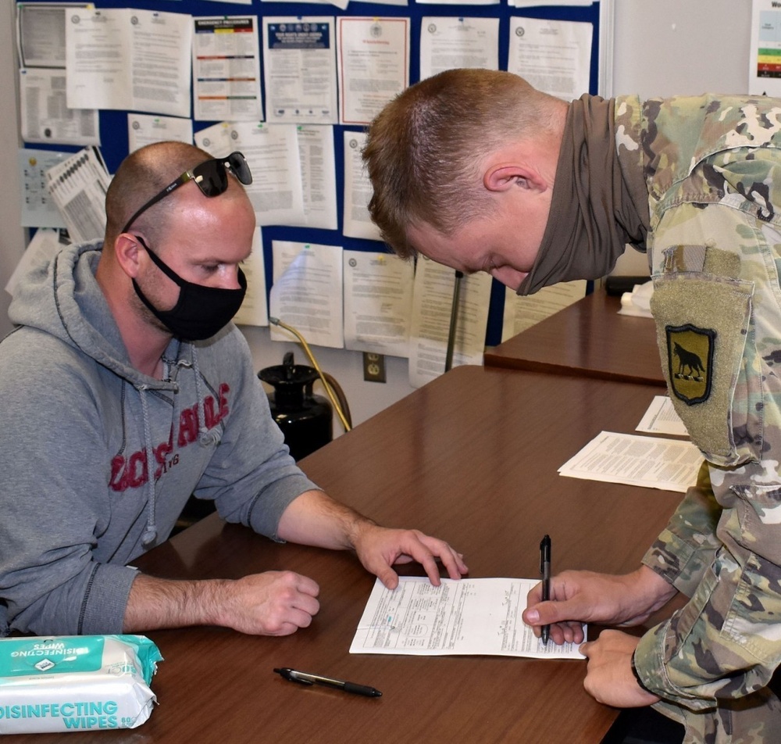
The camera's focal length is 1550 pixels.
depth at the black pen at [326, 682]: 1.68 m.
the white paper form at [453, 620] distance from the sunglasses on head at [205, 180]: 0.69 m.
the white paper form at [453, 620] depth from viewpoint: 1.80 m.
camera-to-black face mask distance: 2.07 m.
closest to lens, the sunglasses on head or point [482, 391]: The sunglasses on head.
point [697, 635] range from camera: 1.58 m.
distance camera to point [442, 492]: 2.11 m.
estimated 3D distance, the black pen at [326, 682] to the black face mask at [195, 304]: 0.61 m.
